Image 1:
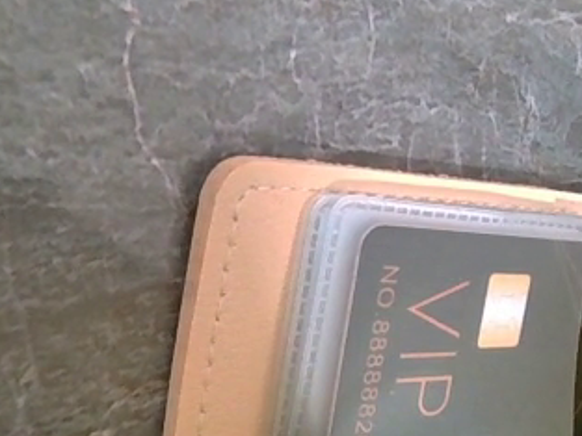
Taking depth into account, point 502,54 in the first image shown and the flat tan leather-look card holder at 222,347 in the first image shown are 56 mm apart.
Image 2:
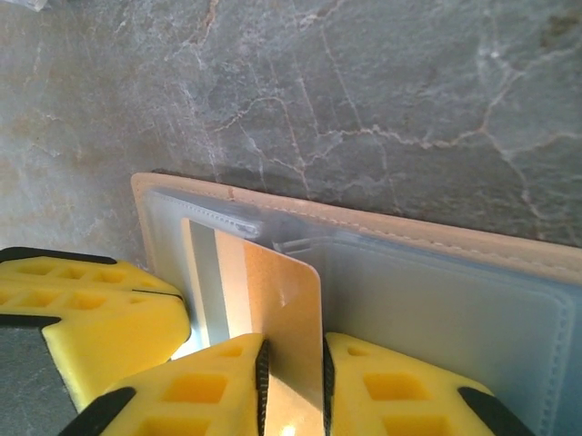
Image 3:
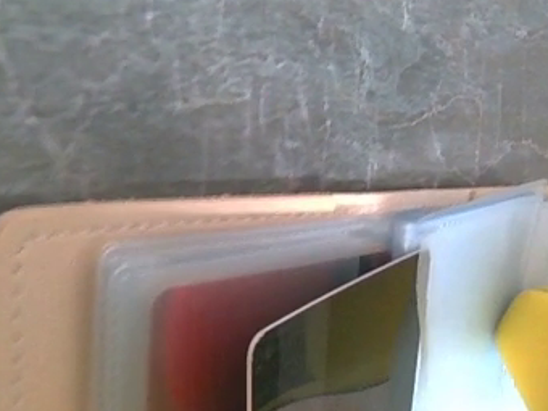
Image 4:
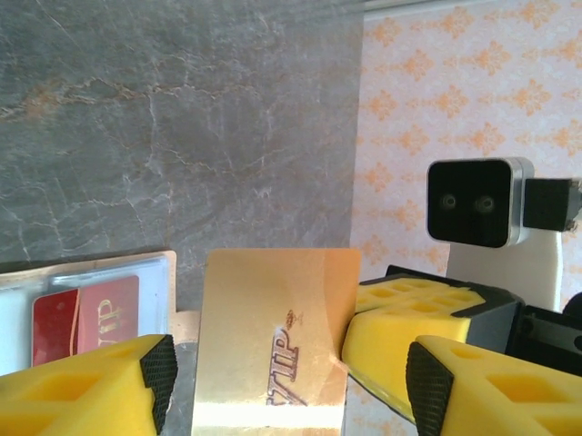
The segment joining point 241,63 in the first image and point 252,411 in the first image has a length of 41 mm.
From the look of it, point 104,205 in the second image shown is 181 mm from the camera.
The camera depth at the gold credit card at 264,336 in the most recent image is 105 mm.
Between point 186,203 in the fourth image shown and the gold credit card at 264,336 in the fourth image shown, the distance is 150 mm.
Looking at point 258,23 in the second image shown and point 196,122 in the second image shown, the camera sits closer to point 258,23 in the second image shown.
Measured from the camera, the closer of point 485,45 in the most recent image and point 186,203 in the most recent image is point 186,203 in the most recent image.
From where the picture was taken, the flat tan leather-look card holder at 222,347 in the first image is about 84 mm away.
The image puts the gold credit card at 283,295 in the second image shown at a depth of 84 mm.
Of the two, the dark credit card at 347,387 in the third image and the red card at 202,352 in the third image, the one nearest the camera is the red card.
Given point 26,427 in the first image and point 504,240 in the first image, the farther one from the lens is point 504,240 in the first image.
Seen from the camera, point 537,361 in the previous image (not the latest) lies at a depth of 138 mm.
